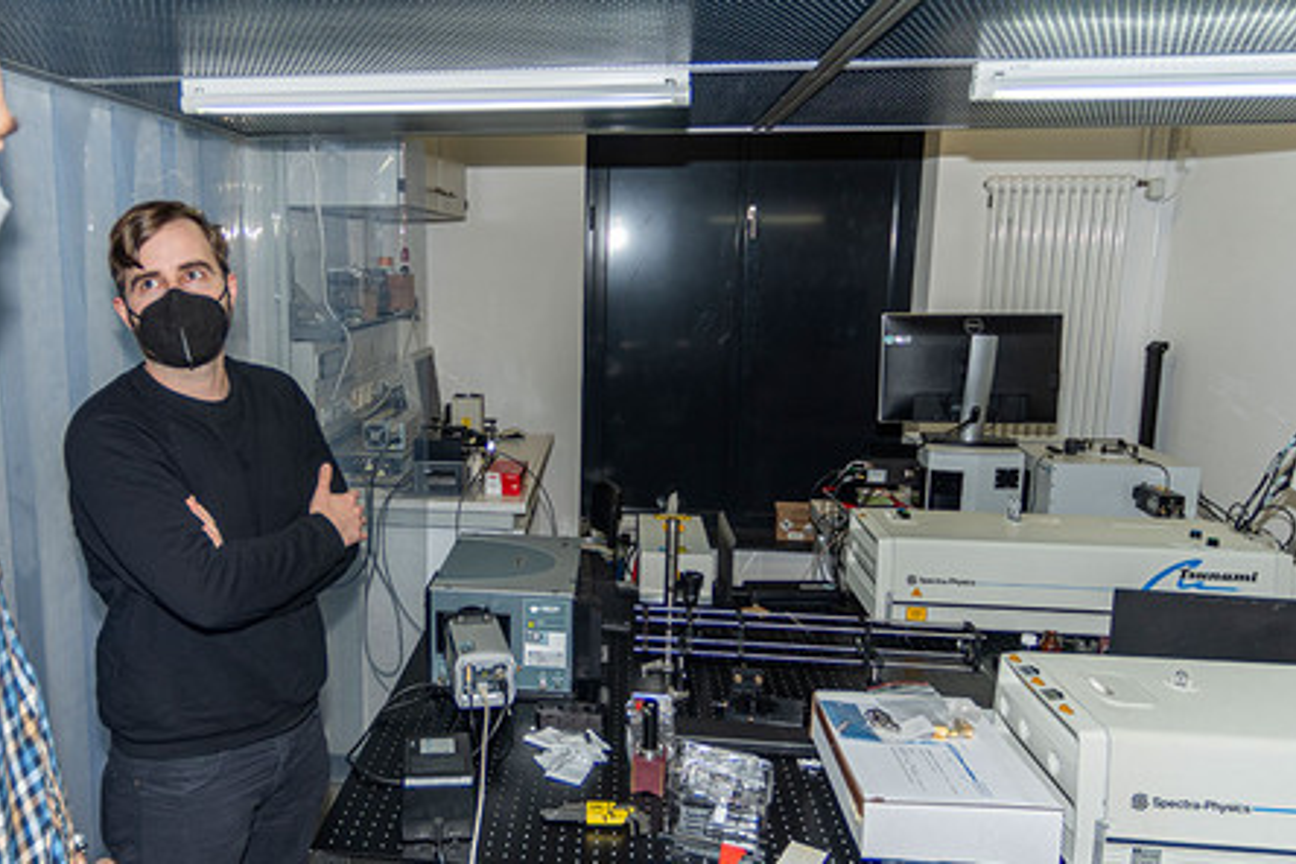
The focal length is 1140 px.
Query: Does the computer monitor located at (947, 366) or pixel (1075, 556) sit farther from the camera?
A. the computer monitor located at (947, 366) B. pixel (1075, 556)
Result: A.
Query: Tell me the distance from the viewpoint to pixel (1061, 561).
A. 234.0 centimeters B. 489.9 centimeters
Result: A.
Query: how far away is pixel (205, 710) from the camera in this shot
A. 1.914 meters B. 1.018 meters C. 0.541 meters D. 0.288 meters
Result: A.
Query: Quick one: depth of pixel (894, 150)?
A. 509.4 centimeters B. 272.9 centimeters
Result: A.
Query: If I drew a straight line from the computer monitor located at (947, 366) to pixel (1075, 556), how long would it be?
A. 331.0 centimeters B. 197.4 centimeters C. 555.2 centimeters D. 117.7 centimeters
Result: D.
